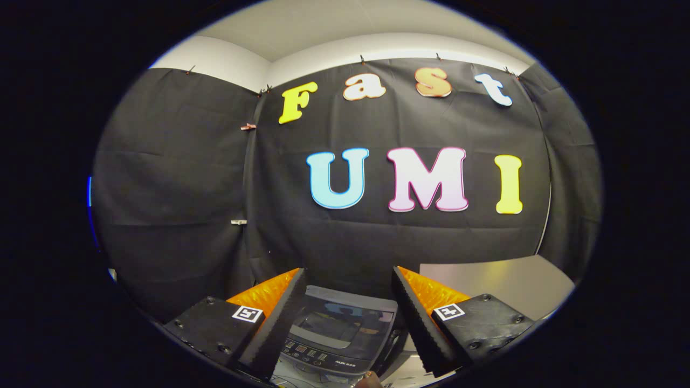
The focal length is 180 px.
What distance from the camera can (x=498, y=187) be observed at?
0.565 m

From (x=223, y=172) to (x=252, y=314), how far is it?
3.550 feet

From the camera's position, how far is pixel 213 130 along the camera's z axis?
75.0 cm

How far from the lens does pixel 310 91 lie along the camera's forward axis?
0.897 metres

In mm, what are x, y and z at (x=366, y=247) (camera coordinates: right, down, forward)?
(73, 236, 769)

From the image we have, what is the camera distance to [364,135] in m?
0.776

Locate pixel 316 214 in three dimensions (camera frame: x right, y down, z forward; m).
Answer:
(-0.166, 0.075, 0.854)

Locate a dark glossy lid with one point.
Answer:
(345,318)

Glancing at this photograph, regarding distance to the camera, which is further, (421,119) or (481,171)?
(421,119)

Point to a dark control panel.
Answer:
(318, 358)

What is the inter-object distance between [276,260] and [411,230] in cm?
78.7

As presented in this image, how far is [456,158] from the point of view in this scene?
0.637 meters

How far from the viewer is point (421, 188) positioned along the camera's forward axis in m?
0.693

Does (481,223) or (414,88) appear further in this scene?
(414,88)

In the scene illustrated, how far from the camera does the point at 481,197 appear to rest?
59.8cm

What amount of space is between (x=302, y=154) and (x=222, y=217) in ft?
2.069

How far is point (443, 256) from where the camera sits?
2.134 ft

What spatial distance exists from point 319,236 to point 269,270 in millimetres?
464
